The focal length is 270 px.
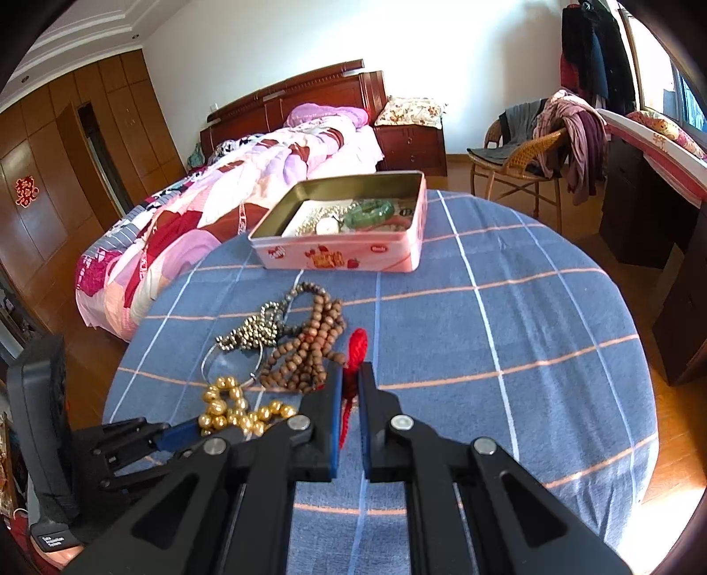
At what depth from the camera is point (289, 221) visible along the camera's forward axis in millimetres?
385

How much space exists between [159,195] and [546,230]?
2.229 meters

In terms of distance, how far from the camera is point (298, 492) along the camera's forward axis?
0.459ft

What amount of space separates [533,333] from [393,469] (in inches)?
6.97

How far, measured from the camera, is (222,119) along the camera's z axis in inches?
85.11

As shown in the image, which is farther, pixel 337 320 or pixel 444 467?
pixel 337 320

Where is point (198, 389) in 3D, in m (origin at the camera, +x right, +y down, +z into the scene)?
(-0.140, 0.082, 0.221)

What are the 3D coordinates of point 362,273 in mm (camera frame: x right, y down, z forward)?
(18, -31, 285)

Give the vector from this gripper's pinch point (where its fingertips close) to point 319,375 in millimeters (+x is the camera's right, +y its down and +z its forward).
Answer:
(-19, 15, 56)

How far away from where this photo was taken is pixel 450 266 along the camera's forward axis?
25.6 cm

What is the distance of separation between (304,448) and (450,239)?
10.84 inches

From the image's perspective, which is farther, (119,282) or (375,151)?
(375,151)

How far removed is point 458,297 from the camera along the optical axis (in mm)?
225

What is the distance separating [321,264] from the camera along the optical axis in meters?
0.301

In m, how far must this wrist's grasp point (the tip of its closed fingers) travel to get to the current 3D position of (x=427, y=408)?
0.072

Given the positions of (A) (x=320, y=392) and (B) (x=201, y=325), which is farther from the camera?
(B) (x=201, y=325)

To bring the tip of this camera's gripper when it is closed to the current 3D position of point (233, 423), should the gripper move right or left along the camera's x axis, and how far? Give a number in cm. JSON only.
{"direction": "left", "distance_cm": 8.4}

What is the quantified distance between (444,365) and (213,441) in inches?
6.41

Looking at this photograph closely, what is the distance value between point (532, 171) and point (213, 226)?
1.187 metres

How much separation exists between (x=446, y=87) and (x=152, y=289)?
96.33 inches

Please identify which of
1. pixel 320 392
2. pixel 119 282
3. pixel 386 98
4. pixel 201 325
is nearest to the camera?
pixel 320 392

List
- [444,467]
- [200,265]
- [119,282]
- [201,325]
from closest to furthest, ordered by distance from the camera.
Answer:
[444,467] → [201,325] → [200,265] → [119,282]

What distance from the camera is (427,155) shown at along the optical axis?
1.812 meters

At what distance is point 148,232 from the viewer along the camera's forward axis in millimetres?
851

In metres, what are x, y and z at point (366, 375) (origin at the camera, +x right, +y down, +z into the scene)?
(0.008, 0.029, 0.105)

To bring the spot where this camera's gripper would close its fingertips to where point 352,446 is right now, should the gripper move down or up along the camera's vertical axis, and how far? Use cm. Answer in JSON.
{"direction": "down", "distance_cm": 5.7}

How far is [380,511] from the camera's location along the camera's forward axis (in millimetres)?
122
